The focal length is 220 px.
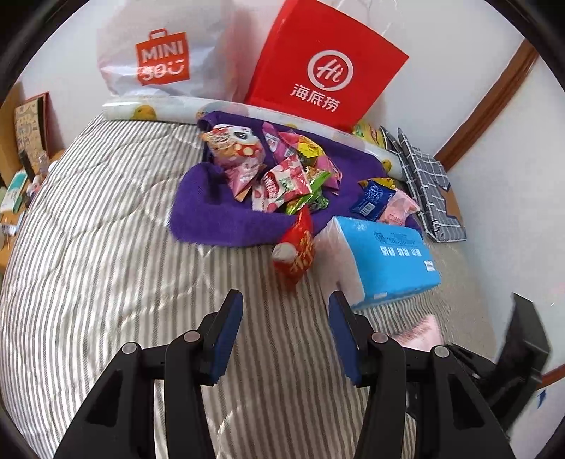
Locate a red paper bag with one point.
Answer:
[325, 67]

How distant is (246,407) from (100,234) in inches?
8.07

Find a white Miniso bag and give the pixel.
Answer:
[158, 56]

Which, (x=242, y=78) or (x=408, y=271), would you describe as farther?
(x=242, y=78)

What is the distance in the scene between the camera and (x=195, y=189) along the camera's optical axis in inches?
7.13

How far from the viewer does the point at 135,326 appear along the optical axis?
0.429 ft

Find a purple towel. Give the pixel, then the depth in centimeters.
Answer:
(218, 216), 18.2 centimeters

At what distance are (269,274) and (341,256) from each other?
71 millimetres

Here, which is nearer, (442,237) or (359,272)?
(359,272)

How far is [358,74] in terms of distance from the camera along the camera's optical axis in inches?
11.83

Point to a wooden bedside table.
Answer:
(5, 254)

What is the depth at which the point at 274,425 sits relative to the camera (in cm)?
12.7

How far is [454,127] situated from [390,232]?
680mm

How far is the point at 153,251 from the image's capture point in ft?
0.566

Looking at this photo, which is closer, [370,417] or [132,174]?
[370,417]

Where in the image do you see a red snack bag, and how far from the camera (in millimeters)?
(296, 251), 183 millimeters

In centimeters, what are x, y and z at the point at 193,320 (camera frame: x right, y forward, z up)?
(-7.6, 15.6, -6.5)

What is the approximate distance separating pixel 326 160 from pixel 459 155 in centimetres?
67.5

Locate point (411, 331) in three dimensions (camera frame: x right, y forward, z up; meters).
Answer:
(0.129, 0.183, -0.094)

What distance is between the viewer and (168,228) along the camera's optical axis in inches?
7.55

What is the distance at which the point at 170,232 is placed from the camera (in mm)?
190

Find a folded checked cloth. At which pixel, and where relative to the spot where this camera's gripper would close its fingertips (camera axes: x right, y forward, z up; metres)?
(427, 187), offset (0.318, 0.276, 0.155)

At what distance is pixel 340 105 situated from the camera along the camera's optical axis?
36.0cm
